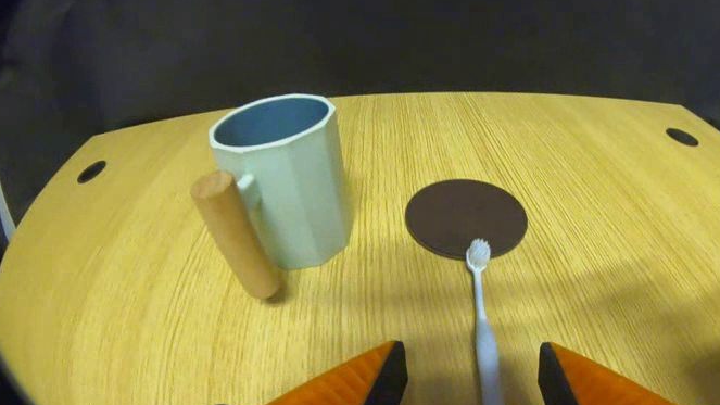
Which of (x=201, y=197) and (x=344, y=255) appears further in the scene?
(x=344, y=255)

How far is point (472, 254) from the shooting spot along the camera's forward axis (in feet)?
0.711

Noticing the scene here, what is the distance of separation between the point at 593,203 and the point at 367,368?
0.252 metres

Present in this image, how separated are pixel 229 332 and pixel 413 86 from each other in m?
0.416

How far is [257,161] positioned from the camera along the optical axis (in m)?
0.183

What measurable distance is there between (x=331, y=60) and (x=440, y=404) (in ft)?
1.481

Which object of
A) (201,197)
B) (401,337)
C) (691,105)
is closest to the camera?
(201,197)

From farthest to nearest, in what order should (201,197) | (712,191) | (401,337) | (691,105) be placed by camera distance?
(691,105) → (712,191) → (401,337) → (201,197)

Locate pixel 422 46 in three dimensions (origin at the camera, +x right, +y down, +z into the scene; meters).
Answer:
(0.071, -0.235, 0.414)

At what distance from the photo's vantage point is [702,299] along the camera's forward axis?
150mm

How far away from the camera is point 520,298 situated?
194 millimetres

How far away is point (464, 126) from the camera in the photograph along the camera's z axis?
385mm

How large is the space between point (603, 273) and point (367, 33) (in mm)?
409

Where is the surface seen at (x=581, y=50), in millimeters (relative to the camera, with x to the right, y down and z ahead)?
(301, -257, 380)

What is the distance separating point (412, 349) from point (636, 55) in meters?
0.556

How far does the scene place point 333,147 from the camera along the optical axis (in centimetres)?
21.4

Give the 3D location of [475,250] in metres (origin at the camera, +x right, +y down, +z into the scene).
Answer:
(0.075, 0.036, 0.218)

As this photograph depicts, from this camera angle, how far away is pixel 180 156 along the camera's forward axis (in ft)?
1.326

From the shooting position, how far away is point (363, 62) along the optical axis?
0.440 metres

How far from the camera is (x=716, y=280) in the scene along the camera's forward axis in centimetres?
15.6

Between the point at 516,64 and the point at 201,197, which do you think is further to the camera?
the point at 516,64

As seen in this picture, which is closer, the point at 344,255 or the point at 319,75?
the point at 344,255

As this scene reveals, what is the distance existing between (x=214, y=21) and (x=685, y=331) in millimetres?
624
